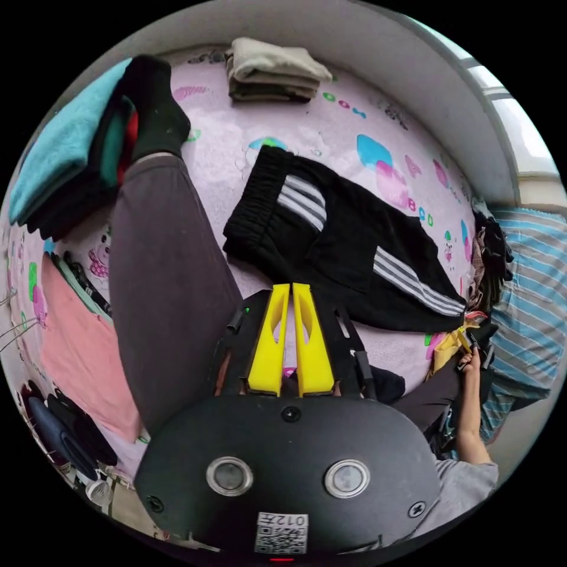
How much more distant from the viewpoint is the surface at (404,159) than the surface at (227,198)? [centimeters] A rough figure will do. Answer: about 14 cm
How much more distant from the viewpoint is the surface at (334,140) than the surface at (318,195)? [centimeters] A rough figure will do. Answer: about 5 cm
How much more distant from the viewpoint is the surface at (237,267) than the surface at (262,206)? [centimeters] A rough figure will do. Answer: about 6 cm
Estimate depth: the surface at (284,210). [centimeters] A rough figure will do. Answer: about 29 cm
